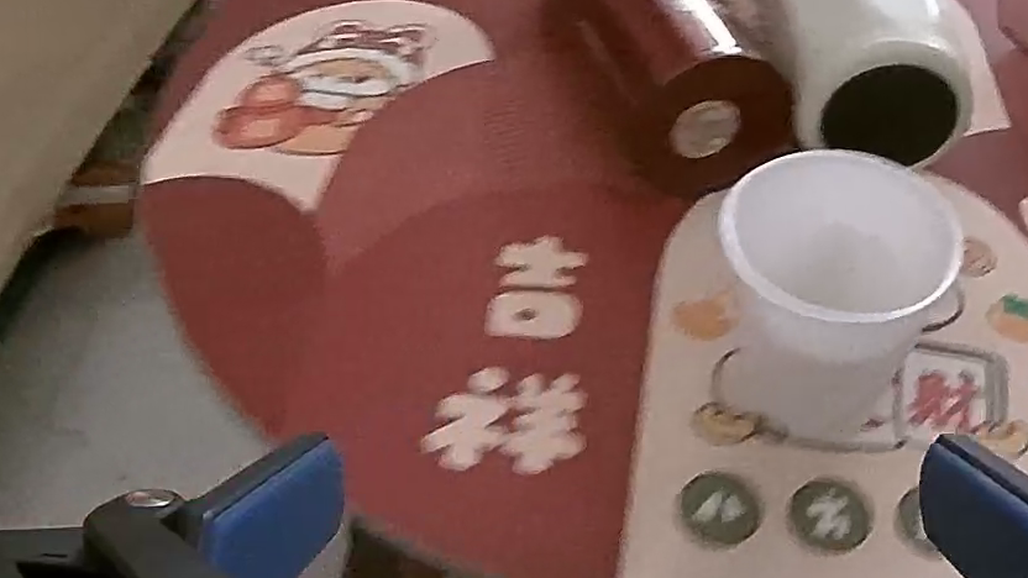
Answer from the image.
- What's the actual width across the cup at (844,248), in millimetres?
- 55 millimetres
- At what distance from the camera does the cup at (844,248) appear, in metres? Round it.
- 0.27 metres
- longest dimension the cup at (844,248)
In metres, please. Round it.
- 0.09 metres
